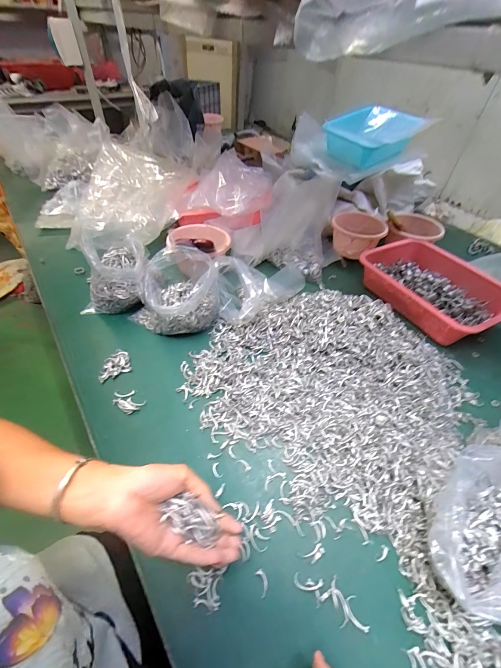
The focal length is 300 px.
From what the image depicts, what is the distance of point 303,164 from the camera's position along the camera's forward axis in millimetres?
857

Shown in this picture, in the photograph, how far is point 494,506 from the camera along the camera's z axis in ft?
1.087

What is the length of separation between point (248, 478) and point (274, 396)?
133 mm

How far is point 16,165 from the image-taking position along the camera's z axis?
105.9 cm

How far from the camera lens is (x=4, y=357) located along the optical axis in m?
1.443

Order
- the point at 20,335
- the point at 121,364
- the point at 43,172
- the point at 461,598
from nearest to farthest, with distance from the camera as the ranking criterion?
the point at 461,598
the point at 121,364
the point at 43,172
the point at 20,335

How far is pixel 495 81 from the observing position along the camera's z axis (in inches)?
52.60

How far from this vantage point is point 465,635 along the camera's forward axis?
0.313 meters

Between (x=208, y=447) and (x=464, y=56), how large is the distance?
21.33 inches

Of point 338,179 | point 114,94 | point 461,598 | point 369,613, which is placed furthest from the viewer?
point 114,94

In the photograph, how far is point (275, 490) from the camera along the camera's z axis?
409 millimetres

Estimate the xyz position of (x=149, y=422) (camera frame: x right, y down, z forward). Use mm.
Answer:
(-157, 139, 470)

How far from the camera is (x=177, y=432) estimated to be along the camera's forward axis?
0.461 metres

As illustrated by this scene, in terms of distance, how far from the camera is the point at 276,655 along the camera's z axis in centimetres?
30.2

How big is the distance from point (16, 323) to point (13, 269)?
14.90 inches

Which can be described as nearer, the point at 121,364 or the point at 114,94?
the point at 121,364

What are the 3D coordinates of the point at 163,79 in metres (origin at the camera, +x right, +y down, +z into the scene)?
(-0.326, -0.951, 1.127)

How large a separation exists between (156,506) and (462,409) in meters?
0.504

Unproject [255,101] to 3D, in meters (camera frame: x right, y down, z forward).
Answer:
(0.037, -1.740, 2.258)

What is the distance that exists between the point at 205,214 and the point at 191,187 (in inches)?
5.40

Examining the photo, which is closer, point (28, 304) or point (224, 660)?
point (224, 660)

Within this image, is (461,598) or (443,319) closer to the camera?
(461,598)

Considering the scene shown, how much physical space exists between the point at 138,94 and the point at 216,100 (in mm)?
1459
